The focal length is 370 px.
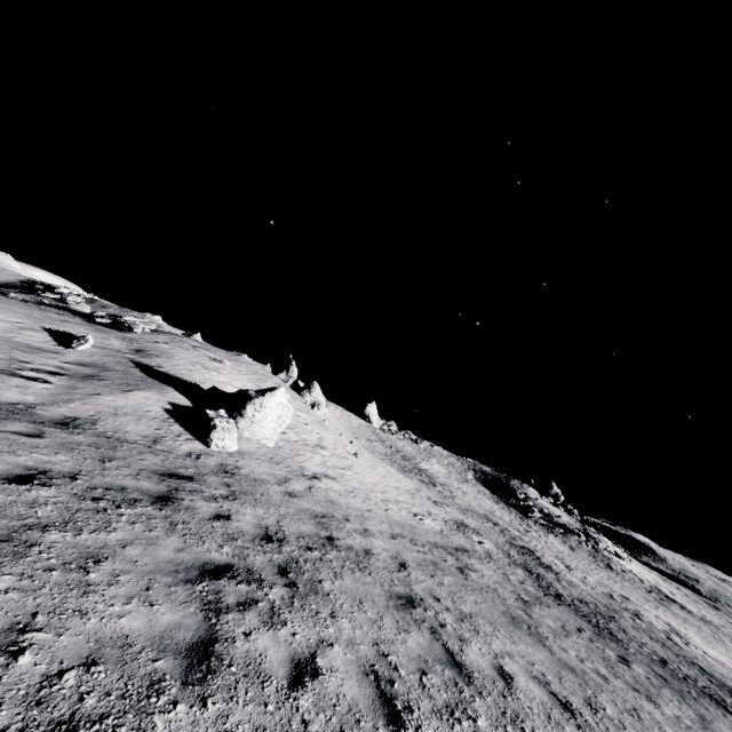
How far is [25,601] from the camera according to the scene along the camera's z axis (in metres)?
3.22

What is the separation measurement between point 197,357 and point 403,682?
2037 centimetres

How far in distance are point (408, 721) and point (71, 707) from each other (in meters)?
3.25

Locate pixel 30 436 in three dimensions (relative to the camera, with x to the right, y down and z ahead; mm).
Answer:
(-6503, 1363, 7090)

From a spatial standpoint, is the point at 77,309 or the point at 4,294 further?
the point at 77,309

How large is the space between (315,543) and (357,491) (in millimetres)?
7972

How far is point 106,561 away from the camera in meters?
4.31

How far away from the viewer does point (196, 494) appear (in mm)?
8039

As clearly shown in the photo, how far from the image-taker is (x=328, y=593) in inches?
244

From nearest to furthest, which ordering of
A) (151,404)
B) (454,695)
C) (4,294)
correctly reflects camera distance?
1. (454,695)
2. (151,404)
3. (4,294)

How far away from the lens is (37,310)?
671 inches

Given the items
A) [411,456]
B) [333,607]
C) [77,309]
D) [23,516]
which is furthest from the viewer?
[411,456]

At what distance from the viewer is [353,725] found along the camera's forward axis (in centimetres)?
357

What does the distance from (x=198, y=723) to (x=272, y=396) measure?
12499mm

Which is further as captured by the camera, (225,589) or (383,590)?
(383,590)

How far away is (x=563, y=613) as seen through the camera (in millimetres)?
12523

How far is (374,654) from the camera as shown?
16.3 ft

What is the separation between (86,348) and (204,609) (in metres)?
14.4

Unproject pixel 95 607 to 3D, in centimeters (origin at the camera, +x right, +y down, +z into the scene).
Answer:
(-259, 232, 351)

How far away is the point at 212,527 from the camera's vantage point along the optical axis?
265 inches

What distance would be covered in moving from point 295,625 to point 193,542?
2.14 meters

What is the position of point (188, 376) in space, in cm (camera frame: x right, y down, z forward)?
(-846, 52, 1741)
